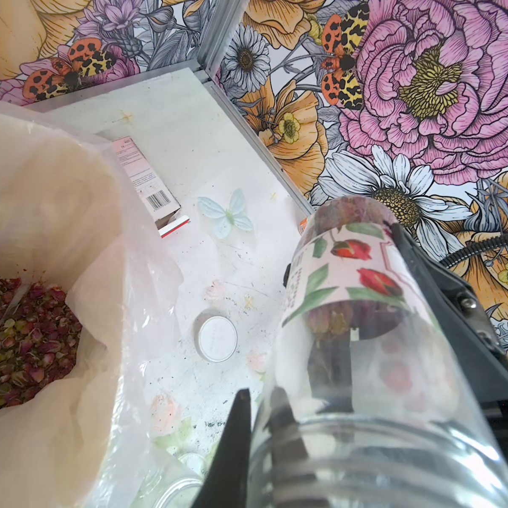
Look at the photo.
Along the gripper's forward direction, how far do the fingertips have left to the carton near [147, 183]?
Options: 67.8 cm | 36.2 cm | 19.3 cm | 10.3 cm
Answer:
36.2 cm
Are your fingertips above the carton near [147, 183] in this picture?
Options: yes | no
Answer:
no
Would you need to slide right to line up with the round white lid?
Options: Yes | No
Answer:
No
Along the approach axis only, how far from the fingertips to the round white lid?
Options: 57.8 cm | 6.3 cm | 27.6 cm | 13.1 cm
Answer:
27.6 cm
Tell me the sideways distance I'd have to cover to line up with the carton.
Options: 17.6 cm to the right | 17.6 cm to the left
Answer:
17.6 cm to the left
